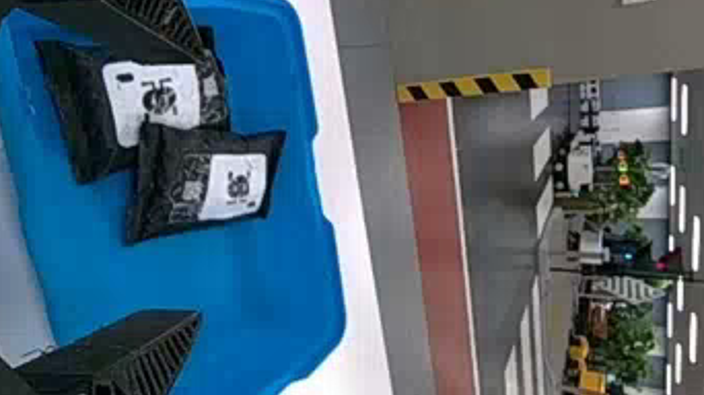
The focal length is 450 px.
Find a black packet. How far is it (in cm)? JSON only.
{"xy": [208, 167], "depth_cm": 34.4}
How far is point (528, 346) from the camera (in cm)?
591.2
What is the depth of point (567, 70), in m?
2.047
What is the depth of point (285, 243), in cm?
43.1
